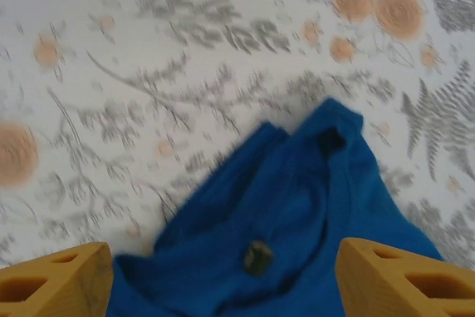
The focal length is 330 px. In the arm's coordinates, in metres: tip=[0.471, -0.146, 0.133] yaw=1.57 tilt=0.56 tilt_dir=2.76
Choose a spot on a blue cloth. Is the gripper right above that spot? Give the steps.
Blue cloth: pixel (299, 192)
Spot straight below the gripper: (182, 202)
Gap right in the image: about 0.072 m
Gap up in the image: about 0.005 m
Image right, in the arm's axes = (cos(yaw), sin(yaw)) = (cos(1.57), sin(1.57)) = (0.001, 1.000)
Image up, in the arm's axes = (-sin(yaw), cos(yaw)) = (-1.000, 0.001)
Move = gap right * image right + gap up * image up = 0.072 * (0.001, 1.000) + 0.005 * (-1.000, 0.001) = (-0.005, 0.072) m
Target = tip + move = (0.471, -0.146) + (-0.005, 0.072) = (0.466, -0.074) m
Distance to move = sqrt((-0.005)^2 + 0.072^2) = 0.072 m
Lined up (within 0.02 m)? 0.072 >= 0.02, so no
